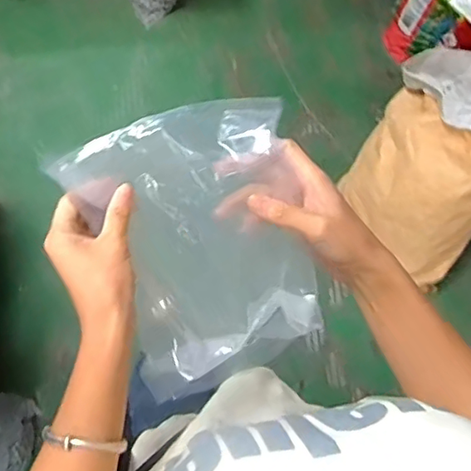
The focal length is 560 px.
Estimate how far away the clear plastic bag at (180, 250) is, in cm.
45.0
